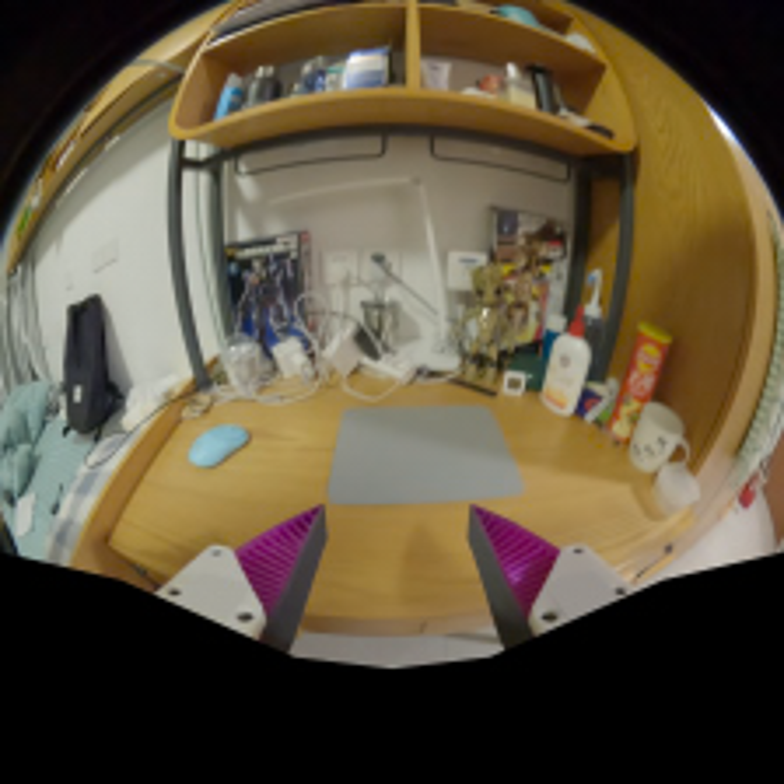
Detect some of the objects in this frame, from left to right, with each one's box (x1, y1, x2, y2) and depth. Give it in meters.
- blue computer mouse: [189, 424, 248, 469]; 0.425 m
- white power adapter: [273, 336, 315, 378]; 0.634 m
- white power adapter: [322, 326, 364, 378]; 0.613 m
- gray mouse pad: [329, 406, 522, 504]; 0.446 m
- white power strip: [360, 354, 416, 385]; 0.618 m
- gold figurine: [462, 262, 508, 388]; 0.617 m
- small white square device: [500, 371, 528, 396]; 0.580 m
- white glue bottle: [539, 304, 592, 416]; 0.467 m
- blue bottle: [542, 312, 567, 368]; 0.612 m

